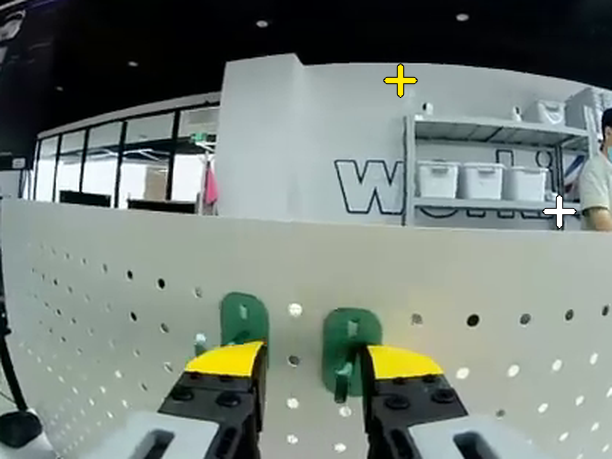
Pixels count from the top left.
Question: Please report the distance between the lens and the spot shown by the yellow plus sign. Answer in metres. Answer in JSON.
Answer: {"answer_m": 2.46}

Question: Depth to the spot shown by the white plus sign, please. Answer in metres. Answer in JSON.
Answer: {"answer_m": 2.02}

